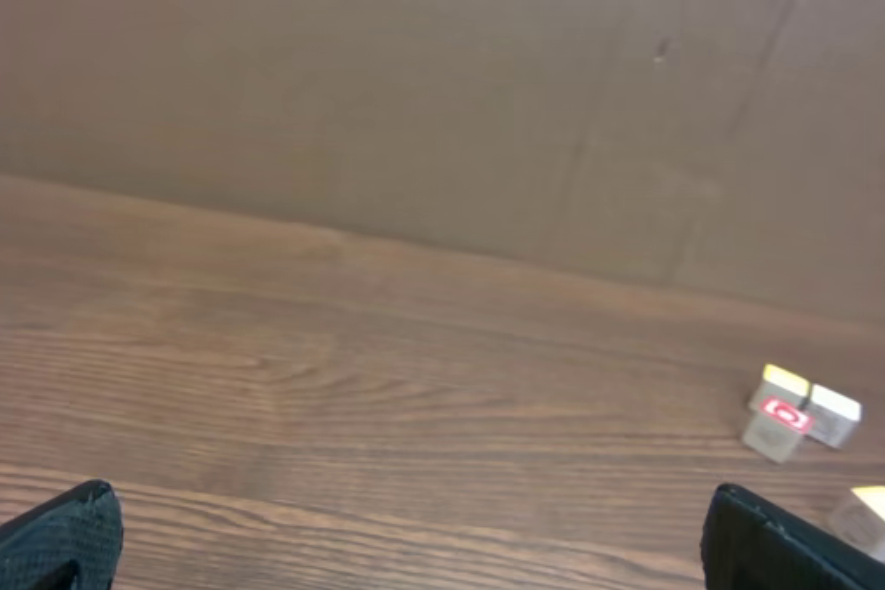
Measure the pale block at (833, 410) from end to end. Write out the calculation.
Actual size ≈ 3.7 cm
Edge pixels: (821, 439), (840, 395)
Size in the image = √((840 − 821)² + (439 − 395)²) = 48 px
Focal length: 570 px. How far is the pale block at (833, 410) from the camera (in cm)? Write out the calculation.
Depth = focal length × actual size / size in the image = 570 × 3.7 / 48 = 43.9 cm
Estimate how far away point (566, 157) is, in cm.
57.6
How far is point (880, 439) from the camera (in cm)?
44.1
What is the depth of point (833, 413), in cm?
41.3
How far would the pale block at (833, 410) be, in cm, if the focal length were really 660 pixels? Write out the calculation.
Depth = focal length × actual size / size in the image = 660 × 3.7 / 48 = 50.9 cm
